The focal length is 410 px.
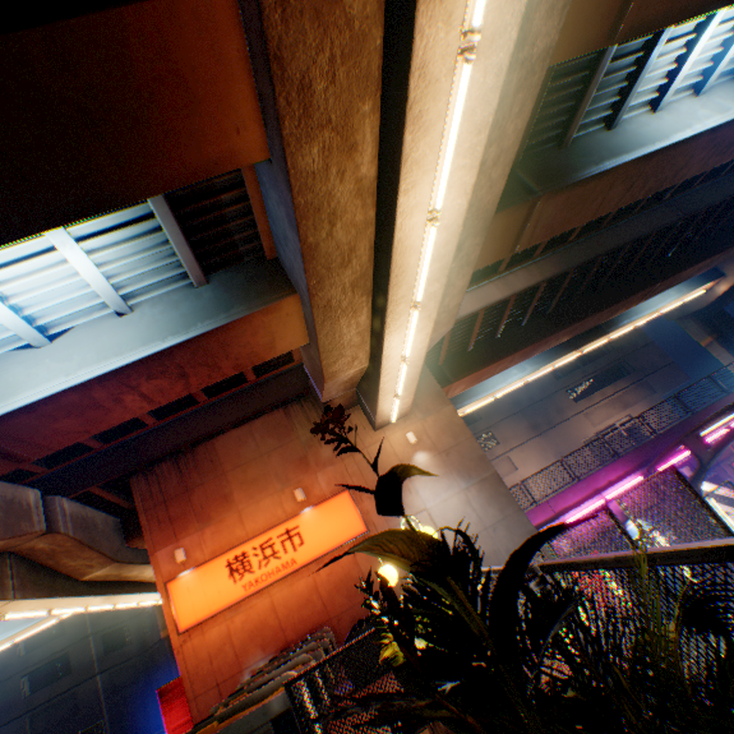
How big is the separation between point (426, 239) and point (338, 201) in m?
1.80

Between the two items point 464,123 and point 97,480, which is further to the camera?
point 97,480

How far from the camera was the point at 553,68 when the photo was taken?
9.35 m

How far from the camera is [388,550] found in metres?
2.06

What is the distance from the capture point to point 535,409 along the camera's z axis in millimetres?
43378

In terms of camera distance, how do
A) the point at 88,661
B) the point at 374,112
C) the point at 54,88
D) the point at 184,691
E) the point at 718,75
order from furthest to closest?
the point at 88,661, the point at 718,75, the point at 184,691, the point at 374,112, the point at 54,88

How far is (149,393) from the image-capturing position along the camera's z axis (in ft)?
31.4

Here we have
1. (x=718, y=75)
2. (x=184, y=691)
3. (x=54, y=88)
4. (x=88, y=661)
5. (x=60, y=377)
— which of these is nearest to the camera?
(x=54, y=88)

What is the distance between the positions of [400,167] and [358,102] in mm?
967

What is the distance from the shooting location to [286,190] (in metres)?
6.25

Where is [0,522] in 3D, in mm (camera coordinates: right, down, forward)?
(-10141, 4319, 10872)

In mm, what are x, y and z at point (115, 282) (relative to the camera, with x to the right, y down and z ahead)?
(-5281, -1757, 8472)

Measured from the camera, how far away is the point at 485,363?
70.1ft

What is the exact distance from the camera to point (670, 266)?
24620 mm

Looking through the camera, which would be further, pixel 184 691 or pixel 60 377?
pixel 184 691

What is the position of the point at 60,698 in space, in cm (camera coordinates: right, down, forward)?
(-2414, 2617, 3067)

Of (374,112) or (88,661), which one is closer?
(374,112)

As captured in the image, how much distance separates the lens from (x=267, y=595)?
42.9 feet

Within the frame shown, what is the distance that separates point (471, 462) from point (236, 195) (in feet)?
39.0

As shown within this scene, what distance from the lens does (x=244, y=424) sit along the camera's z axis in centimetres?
1584

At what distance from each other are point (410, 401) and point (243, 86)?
11120 millimetres

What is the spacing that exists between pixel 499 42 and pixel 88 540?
1814cm

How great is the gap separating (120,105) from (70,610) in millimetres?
18618
